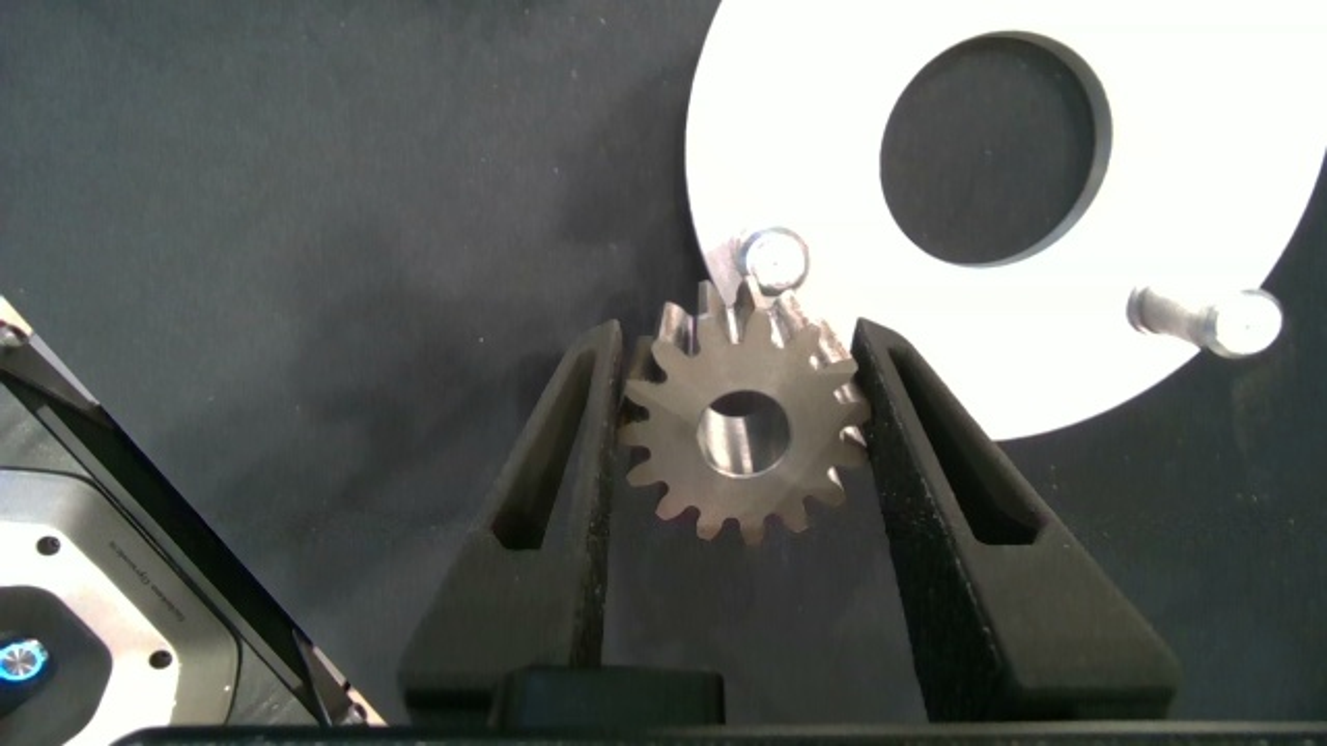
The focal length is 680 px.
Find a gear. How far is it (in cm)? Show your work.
Location: (776, 442)
Edge pixels: (627, 396), (855, 424)
Size in pixels = √((855 − 627)² + (424 − 396)²) = 230 px
True size ≈ 3.7 cm
Distance from the camera = focal length × true size / size in pixels = 680 × 3.7 / 230 = 10.9 cm
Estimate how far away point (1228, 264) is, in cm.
15.3
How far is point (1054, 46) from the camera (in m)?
0.146
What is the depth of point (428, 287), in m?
0.176
